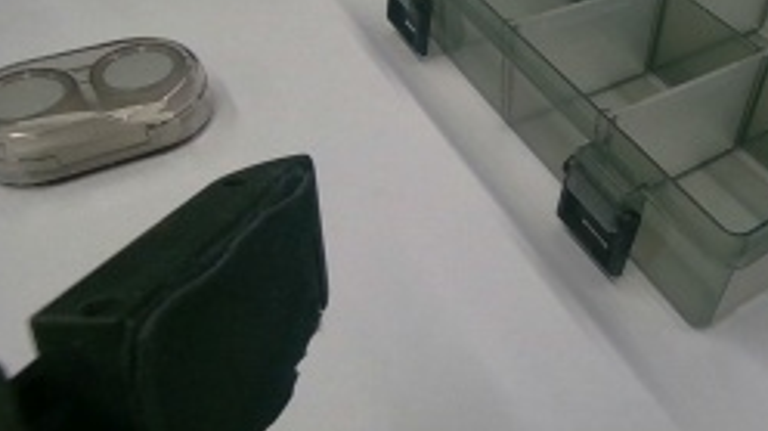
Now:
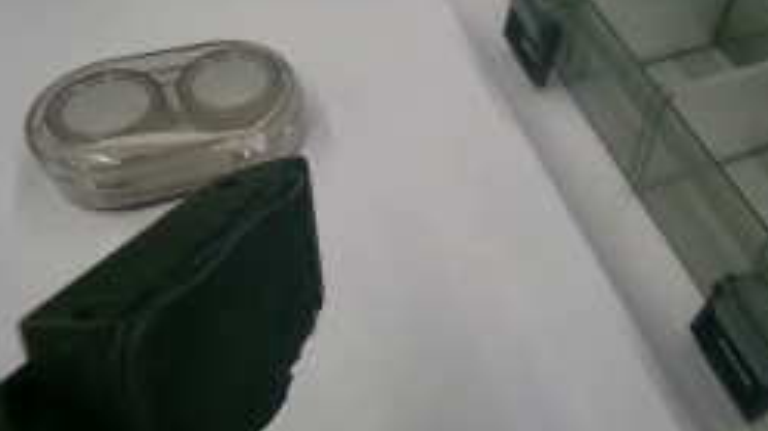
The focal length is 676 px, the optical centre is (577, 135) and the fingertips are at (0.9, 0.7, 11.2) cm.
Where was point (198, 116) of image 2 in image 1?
[109, 97]
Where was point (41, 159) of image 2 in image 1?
out of view
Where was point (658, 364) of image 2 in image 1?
[533, 249]
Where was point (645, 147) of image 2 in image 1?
[507, 79]
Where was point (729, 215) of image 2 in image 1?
[575, 114]
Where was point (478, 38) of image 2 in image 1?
[366, 26]
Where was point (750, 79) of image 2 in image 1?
[589, 11]
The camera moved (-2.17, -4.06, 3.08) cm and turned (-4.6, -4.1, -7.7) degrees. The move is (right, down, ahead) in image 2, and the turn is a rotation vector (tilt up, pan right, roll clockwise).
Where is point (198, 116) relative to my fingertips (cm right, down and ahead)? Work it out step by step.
Match in image 1: (109, 97)
Lens distortion: small
Without the rotation = (109, 97) rotated by (4.6, 4.1, 7.7) degrees = (185, -12)
Parallax in y = -12 - 116 = -128 px
Pixels from centre = -12 - 135 = -147 px
Depth = (focal length * move down - pixels from centre * move ahead) / parallax = (676 * (-4.06) - (-147) * 3.08) / (-128) = (-2744.56 - (-452.76)) / (-128) = -2291.8 / (-128) = 17.9 cm
Right of the camera = (x - centre x) * depth / focal length = (198 - 577) * 17.9 / 676 = -10.0 cm
Down from the camera = (y - centre y) * depth / focal length = (116 - 135) * 17.9 / 676 = -0.5 cm
Offset = (right, down, depth) - fingertips = (-10.0, -0.5, 17.9) - (0.9, 0.7, 11.2) = (-10.9, -1.2, 6.7) cm
If I closed now, would that point be between the fingertips? no
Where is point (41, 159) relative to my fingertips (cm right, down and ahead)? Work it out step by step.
Match in image 1: out of view, so can't triangulate
Depth ≈ 16.3 cm
Right of the camera ≈ -13.1 cm
Down from the camera ≈ 0.6 cm
Offset = (right, down, depth) - fingertips = (-13.1, 0.6, 16.3) - (0.9, 0.7, 11.2) = (-14.0, -0.1, 5.1) cm
If I closed now, would that point be between the fingertips? no
